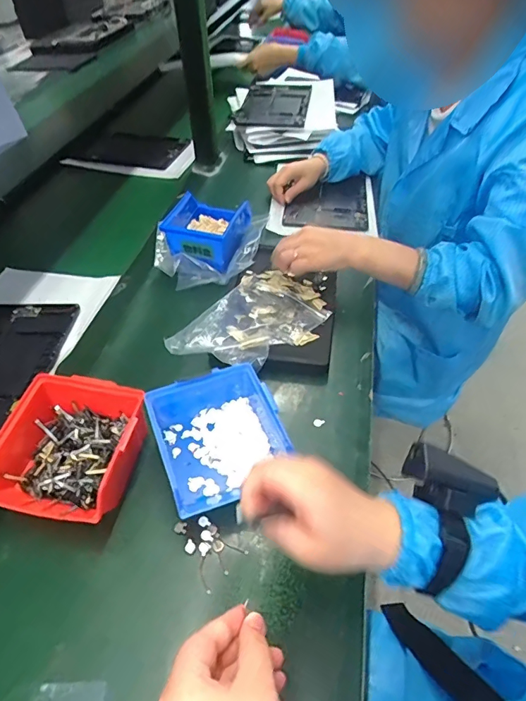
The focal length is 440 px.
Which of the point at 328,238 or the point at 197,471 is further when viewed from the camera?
the point at 328,238

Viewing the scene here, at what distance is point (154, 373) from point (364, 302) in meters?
0.329

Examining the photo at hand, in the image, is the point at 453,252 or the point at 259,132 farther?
the point at 259,132

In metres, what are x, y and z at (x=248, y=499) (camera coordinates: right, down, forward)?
(-0.010, 0.106, 0.314)

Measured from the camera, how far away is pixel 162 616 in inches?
15.07

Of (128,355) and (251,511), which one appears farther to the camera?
(128,355)

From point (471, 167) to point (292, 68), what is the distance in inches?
35.49

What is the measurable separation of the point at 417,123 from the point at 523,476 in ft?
3.161

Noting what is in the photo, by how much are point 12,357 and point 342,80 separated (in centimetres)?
109.1

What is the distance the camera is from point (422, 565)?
0.314 metres

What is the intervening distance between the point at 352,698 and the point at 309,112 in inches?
46.52

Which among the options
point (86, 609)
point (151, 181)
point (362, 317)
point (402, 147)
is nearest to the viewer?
point (86, 609)

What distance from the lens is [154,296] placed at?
652 millimetres

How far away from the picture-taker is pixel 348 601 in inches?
15.50

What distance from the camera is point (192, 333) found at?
0.581 m

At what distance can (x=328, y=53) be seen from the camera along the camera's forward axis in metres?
1.152

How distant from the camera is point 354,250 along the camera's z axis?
607mm

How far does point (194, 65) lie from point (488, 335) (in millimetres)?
711

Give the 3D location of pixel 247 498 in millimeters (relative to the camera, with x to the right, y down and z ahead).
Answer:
(-11, 105, 315)

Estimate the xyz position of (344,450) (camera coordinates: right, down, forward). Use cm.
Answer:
(9.0, 11.2, 49.0)

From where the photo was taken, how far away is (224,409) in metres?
0.519

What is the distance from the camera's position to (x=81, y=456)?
0.456 metres

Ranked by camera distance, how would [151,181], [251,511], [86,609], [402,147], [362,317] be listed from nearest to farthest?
1. [251,511]
2. [86,609]
3. [362,317]
4. [402,147]
5. [151,181]
